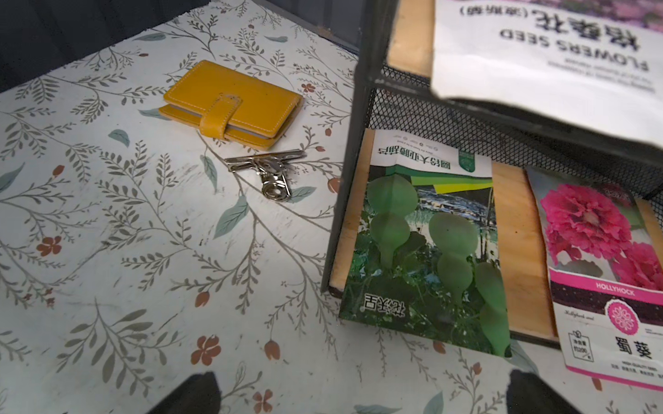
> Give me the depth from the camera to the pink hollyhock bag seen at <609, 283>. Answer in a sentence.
The distance between the lens and the pink hollyhock bag seen at <609, 283> is 22.5 cm.
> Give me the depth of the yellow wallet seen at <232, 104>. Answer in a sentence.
The distance between the lens and the yellow wallet seen at <232, 104> is 28.6 cm.
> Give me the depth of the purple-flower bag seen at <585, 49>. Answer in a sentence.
The distance between the lens and the purple-flower bag seen at <585, 49> is 8.3 cm.
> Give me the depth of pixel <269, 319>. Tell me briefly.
The distance between the lens and pixel <269, 319> is 20.7 cm.
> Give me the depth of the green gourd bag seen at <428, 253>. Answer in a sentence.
The distance between the lens and the green gourd bag seen at <428, 253> is 22.9 cm.
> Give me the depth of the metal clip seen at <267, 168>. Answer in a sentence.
The distance between the lens and the metal clip seen at <267, 168> is 27.1 cm.
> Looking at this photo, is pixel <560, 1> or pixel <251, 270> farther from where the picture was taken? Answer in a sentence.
Looking at pixel <560, 1> and pixel <251, 270>, the one further back is pixel <251, 270>.
